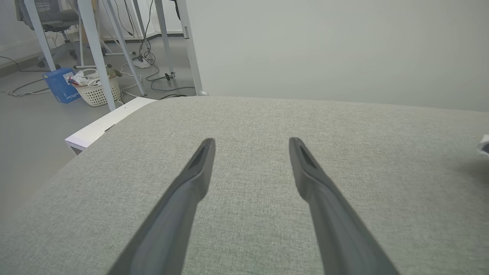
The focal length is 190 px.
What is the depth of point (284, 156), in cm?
22.7
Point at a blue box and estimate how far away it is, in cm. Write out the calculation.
Location: (65, 93)
Endpoints: (57, 69), (68, 102)
Apparent span = √((68 - 57)² + (102 - 69)²) = 35 px
True span ≈ 21.2 cm
Depth = focal length × true span / apparent span = 190 × 21.2 / 35 = 115.1 cm
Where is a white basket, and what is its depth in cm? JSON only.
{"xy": [92, 94], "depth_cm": 109.1}
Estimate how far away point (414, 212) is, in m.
0.163
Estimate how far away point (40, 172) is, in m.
0.733
